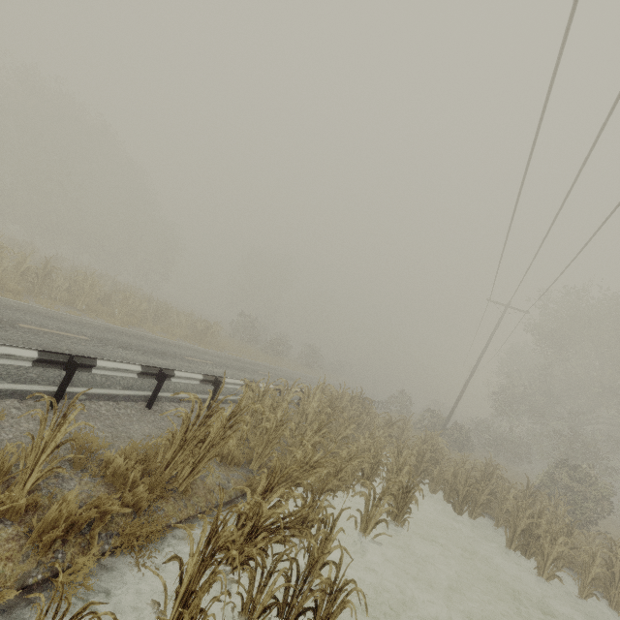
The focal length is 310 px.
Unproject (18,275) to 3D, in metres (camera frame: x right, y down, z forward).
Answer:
(-12.00, -1.42, 12.78)

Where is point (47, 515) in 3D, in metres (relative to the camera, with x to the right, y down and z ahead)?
(-2.64, 2.07, 3.12)

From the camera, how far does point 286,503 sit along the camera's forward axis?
4.04 meters

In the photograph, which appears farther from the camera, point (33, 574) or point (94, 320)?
point (94, 320)

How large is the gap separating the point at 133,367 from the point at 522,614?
10.3 meters

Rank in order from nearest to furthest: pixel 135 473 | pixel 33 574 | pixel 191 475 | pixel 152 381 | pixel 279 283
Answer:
pixel 33 574 → pixel 135 473 → pixel 191 475 → pixel 152 381 → pixel 279 283

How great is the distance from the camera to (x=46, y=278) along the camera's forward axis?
1397cm

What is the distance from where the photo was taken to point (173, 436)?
4512mm

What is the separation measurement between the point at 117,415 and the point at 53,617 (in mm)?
4609

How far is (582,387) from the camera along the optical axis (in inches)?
1001

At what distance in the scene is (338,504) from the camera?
8602 mm

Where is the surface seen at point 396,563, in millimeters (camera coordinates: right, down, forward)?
(1961, 5730, 7012)

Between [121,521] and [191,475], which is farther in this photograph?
[191,475]

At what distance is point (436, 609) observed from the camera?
19.8 ft

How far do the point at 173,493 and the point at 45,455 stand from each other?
1943mm

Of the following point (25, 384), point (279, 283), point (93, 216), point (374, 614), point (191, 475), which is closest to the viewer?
point (191, 475)

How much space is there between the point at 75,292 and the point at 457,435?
26563mm

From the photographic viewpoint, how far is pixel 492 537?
10.2 meters

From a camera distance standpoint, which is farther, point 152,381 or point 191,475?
point 152,381
